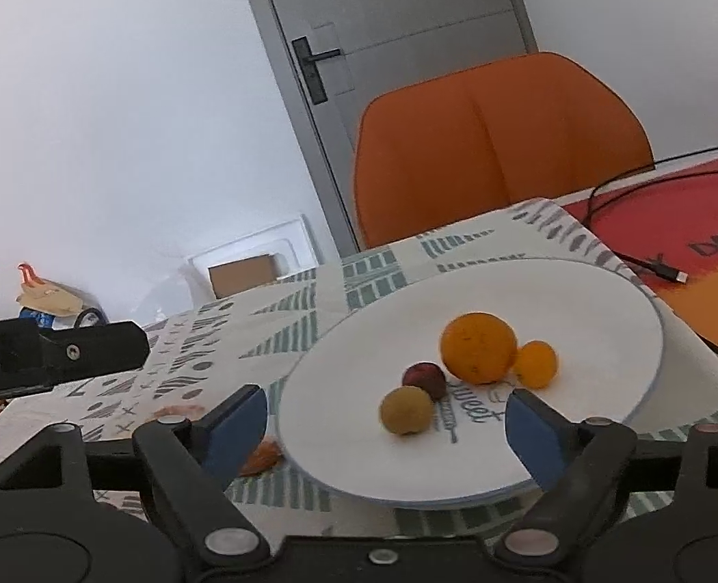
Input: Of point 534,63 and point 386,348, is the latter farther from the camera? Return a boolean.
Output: false
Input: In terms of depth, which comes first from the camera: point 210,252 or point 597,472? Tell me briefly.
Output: Point 597,472 is nearer.
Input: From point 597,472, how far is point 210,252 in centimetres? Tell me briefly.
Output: Best guess: 184.9 cm.
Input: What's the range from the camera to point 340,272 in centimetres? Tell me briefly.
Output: The camera is 53.7 cm from point 340,272.
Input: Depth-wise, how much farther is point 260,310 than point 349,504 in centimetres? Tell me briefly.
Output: 27.3 cm behind.
